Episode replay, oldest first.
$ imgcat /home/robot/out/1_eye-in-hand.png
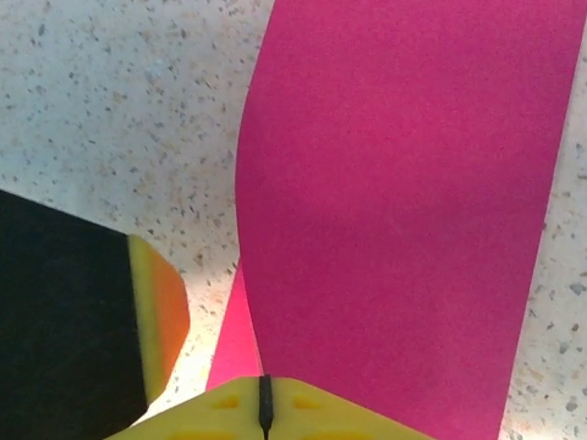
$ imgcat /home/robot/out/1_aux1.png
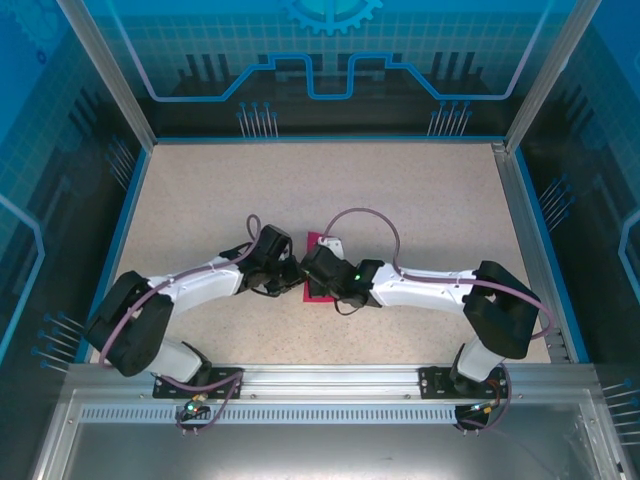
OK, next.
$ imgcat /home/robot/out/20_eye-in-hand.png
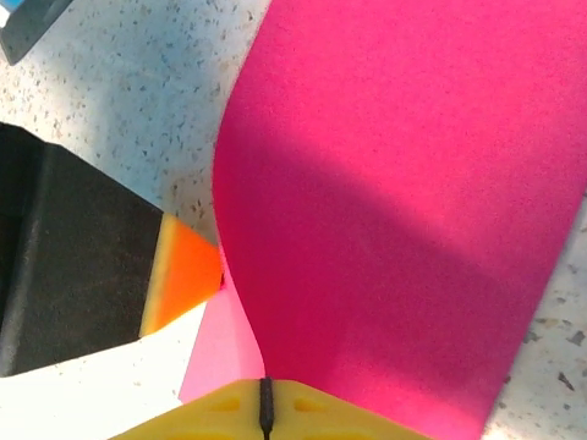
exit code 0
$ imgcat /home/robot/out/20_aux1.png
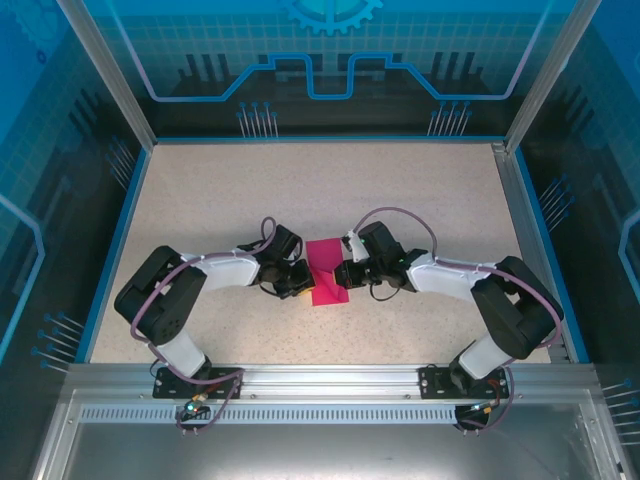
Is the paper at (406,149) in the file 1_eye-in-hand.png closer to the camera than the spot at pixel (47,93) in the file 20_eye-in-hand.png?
Yes
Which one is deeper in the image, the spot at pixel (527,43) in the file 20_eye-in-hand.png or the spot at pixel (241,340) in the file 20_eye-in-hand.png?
spot at pixel (241,340) in the file 20_eye-in-hand.png
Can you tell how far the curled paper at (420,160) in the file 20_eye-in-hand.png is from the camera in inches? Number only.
5.1
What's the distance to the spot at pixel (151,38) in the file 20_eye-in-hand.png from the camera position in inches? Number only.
7.5
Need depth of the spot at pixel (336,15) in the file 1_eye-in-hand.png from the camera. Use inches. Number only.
6.9
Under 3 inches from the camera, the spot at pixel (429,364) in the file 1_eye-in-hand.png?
No
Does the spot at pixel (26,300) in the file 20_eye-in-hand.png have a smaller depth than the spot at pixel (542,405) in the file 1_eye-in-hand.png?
Yes
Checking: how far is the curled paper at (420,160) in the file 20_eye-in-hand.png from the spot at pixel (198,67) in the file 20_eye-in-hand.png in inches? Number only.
3.6
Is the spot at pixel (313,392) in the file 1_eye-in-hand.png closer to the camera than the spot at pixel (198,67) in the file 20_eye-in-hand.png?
Yes
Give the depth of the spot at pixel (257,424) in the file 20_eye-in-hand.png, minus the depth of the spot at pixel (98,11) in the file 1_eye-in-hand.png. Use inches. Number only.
-5.3
